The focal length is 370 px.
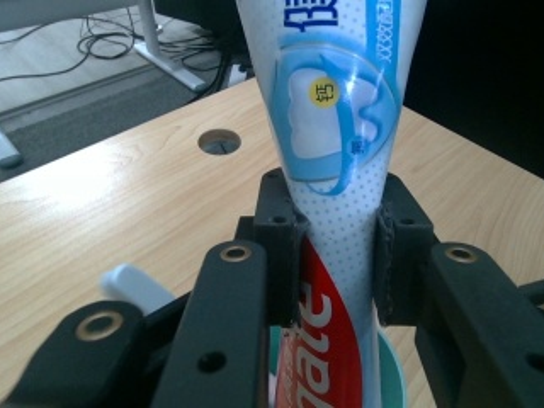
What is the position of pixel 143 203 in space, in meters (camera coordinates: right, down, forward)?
(-0.122, -0.001, 0.366)

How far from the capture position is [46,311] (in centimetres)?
29.0

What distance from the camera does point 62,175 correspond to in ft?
1.26

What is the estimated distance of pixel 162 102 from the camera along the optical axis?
1.48 meters

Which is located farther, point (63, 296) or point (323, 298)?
point (63, 296)

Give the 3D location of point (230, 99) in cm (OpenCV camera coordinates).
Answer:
(-5.4, -13.8, 49.3)

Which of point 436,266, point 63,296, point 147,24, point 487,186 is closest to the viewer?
point 436,266

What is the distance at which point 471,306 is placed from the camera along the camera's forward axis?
0.188 feet

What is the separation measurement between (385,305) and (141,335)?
5.0cm

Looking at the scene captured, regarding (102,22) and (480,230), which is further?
(102,22)

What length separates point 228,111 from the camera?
474mm

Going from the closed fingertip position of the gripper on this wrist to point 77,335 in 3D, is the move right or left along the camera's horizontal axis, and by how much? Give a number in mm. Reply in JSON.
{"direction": "left", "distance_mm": 49}

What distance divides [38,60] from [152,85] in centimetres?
48.8

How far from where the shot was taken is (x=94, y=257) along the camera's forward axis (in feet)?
1.06

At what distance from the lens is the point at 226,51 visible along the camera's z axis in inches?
65.17

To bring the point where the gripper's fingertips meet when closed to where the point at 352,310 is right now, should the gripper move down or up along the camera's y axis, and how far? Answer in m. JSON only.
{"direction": "down", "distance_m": 0.023}

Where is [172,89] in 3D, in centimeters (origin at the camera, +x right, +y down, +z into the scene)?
(-40.3, -47.0, 155.0)

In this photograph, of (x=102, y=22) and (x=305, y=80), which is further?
(x=102, y=22)

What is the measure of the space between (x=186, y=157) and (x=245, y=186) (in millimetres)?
78

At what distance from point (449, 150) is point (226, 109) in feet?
0.94

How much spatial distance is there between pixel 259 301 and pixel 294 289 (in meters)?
0.02

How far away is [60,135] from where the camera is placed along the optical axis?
52.32 inches

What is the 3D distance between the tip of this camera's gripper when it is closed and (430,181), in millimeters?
341

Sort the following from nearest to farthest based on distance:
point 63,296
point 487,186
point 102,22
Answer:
point 63,296, point 487,186, point 102,22

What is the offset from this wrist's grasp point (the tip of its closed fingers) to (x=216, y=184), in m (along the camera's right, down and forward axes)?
(-0.076, -0.022, 0.277)

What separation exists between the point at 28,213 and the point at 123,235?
0.09m

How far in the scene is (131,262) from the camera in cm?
32.1
